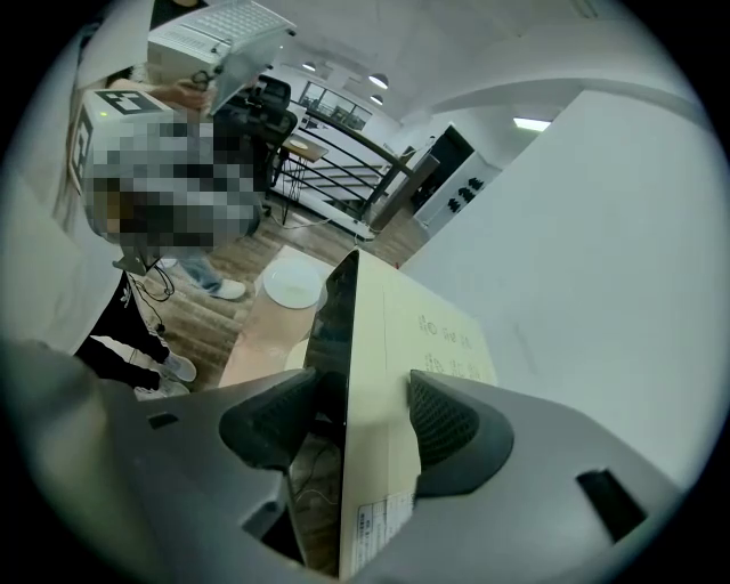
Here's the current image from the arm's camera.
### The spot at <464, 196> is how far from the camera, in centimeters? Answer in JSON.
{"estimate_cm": 357.4}

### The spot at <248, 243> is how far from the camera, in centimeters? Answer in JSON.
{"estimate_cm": 127.8}

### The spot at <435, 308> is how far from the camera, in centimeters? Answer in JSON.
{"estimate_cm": 17.1}

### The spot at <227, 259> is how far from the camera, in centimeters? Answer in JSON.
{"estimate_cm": 109.8}

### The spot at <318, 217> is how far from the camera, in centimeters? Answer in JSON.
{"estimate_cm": 201.5}

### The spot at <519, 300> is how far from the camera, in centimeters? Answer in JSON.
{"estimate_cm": 41.3}

